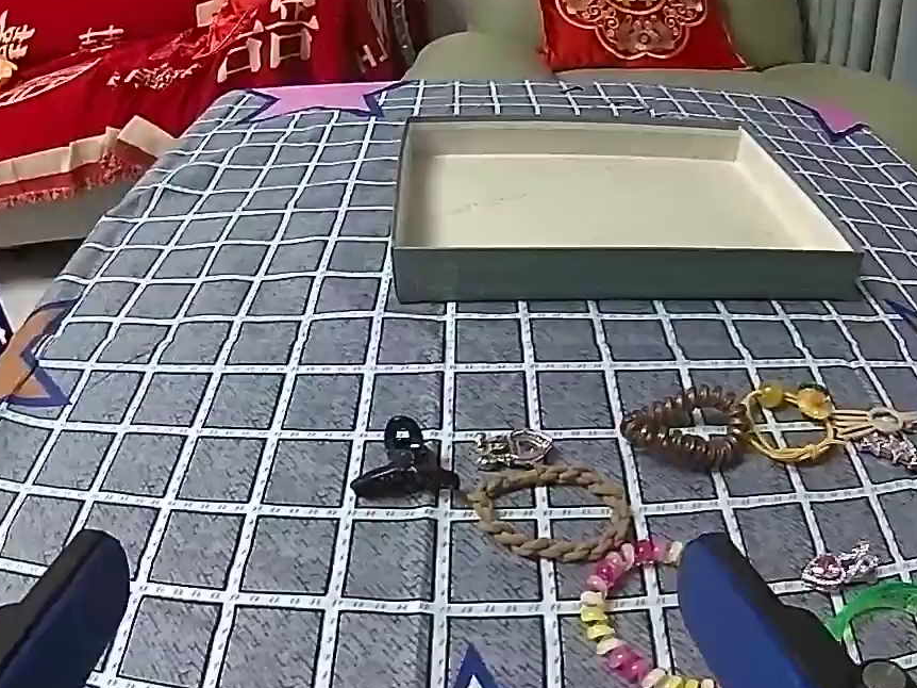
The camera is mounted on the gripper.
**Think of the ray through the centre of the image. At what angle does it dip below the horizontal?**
40°.

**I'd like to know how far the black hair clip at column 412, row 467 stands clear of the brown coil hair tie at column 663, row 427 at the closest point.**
7.6 centimeters.

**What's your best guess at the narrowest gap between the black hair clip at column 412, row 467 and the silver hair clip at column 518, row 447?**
1.7 centimeters.

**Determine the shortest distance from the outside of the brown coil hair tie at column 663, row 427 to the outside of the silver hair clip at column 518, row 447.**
3.3 centimeters.

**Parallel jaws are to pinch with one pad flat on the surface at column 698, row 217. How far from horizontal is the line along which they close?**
89°.

